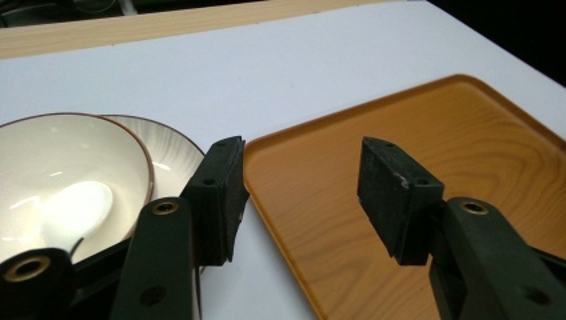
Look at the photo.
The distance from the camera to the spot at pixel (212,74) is 34 cm.
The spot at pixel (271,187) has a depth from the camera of 26 cm.
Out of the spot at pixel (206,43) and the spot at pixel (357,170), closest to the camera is the spot at pixel (357,170).
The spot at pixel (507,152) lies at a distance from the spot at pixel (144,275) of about 41 cm.
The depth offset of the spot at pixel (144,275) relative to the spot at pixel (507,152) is -28 cm.
